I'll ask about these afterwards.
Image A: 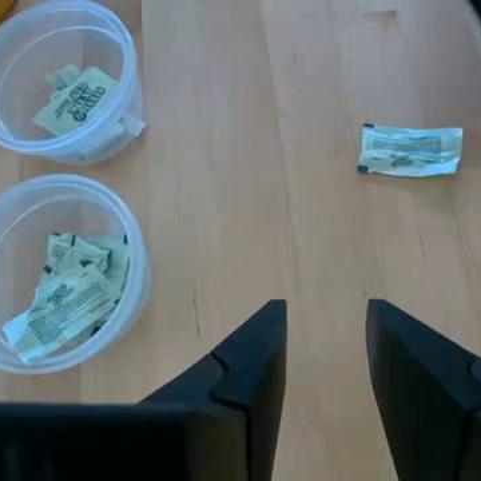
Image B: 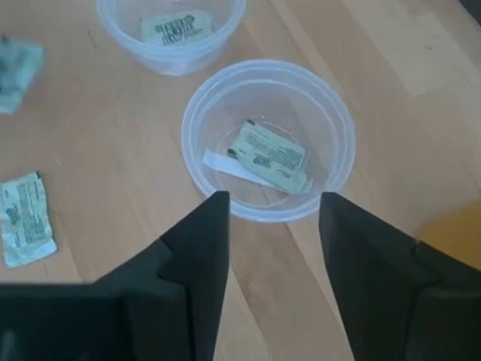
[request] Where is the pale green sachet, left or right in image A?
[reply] right
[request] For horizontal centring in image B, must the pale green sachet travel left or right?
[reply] right
